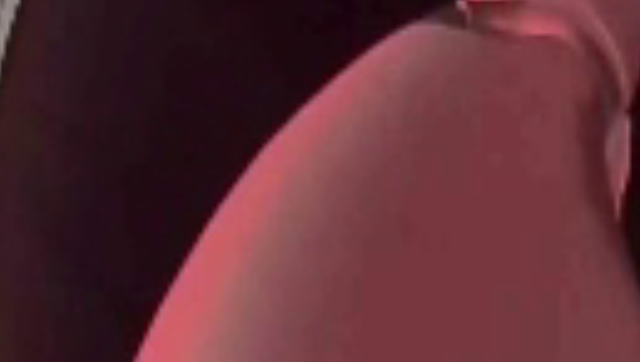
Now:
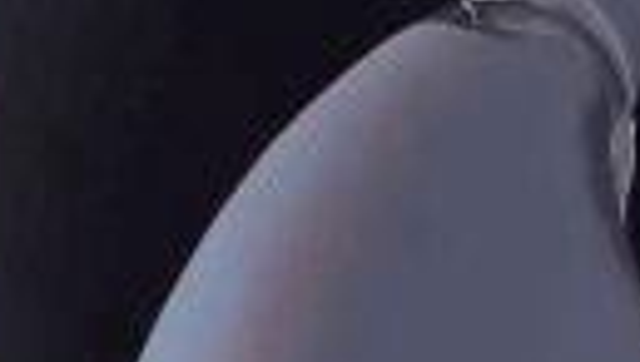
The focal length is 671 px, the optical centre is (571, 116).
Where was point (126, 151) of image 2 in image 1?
[195, 177]
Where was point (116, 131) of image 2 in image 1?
[185, 158]
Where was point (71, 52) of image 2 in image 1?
[138, 79]
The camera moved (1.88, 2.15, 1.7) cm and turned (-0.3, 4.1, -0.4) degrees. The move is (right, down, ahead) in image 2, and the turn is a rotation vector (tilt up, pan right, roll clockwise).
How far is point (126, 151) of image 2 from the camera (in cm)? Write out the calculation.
In image 1: (195, 177)
Lens distortion: too large to triangulate
Depth: about 76.8 cm
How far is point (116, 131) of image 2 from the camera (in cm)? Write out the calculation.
In image 1: (185, 158)
Lens distortion: too large to triangulate
Depth: about 77.8 cm
